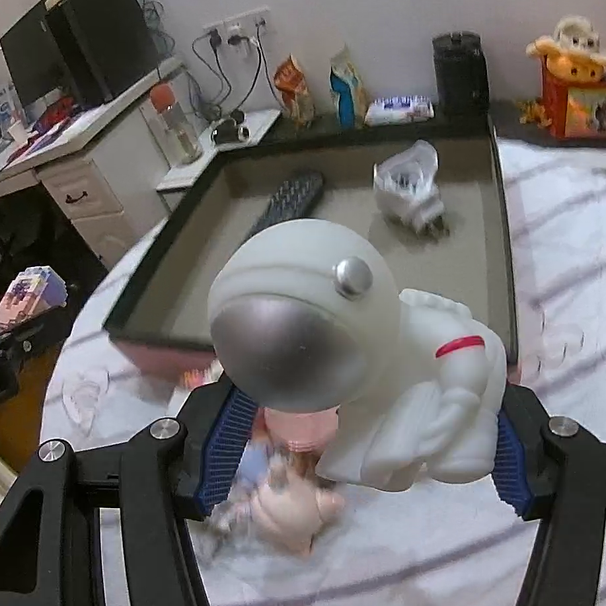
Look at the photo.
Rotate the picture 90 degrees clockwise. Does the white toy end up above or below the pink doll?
below

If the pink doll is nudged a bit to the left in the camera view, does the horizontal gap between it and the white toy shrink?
no

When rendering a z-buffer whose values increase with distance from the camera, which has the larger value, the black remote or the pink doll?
the black remote

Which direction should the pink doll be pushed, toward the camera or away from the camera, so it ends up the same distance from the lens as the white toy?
away from the camera

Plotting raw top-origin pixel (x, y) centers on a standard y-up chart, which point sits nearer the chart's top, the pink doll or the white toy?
the pink doll

